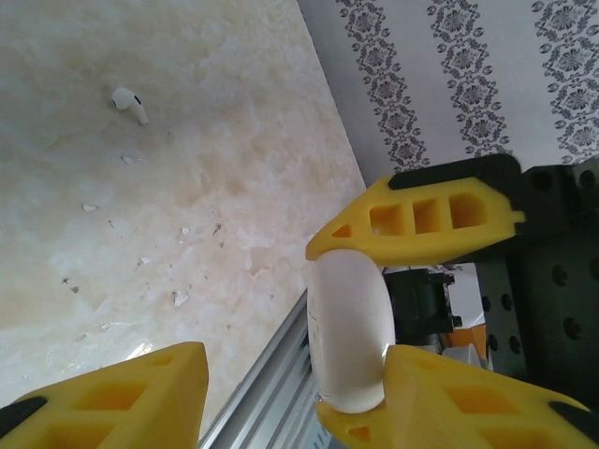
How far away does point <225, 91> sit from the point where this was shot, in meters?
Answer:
Its depth is about 0.396 m.
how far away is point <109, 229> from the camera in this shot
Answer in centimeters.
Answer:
The camera is 25.9 cm from point <109, 229>.
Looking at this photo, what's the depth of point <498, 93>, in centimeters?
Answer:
It's 59.3 cm away.
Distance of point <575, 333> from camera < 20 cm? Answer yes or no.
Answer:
yes
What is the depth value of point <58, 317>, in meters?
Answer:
Around 0.221 m.
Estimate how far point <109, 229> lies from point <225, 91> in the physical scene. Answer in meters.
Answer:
0.210 m or so.
